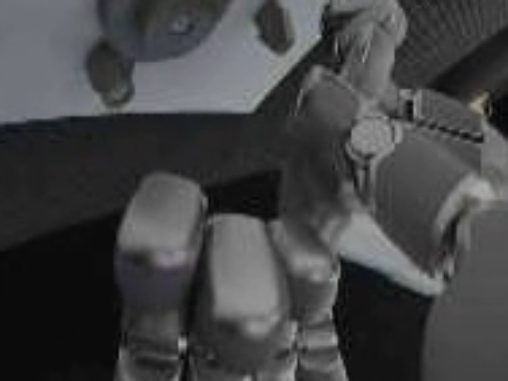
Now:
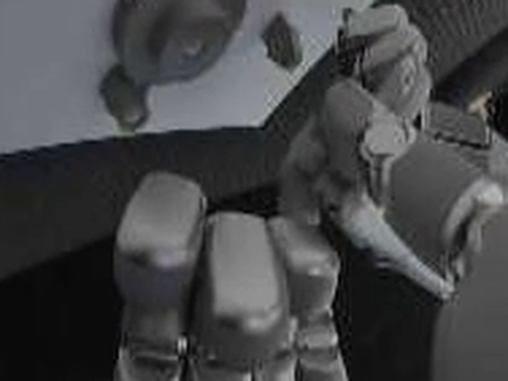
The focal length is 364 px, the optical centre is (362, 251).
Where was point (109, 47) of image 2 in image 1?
[94, 20]
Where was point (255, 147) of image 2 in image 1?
[246, 134]
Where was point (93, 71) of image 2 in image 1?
[77, 45]
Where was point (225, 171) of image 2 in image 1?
[216, 157]
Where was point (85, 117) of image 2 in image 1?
[69, 92]
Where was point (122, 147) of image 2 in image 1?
[108, 125]
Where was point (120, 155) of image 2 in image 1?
[106, 134]
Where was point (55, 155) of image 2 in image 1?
[40, 130]
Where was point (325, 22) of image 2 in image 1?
[317, 5]
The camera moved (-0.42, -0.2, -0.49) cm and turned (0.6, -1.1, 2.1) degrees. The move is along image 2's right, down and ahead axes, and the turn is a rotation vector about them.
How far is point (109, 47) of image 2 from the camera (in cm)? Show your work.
Same point in image 1: (94, 20)
Lens distortion: too large to triangulate
Depth by eye: about 12.3 cm
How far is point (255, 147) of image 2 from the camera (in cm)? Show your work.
Same point in image 1: (246, 134)
Lens distortion: too large to triangulate
Depth by eye: about 35.1 cm
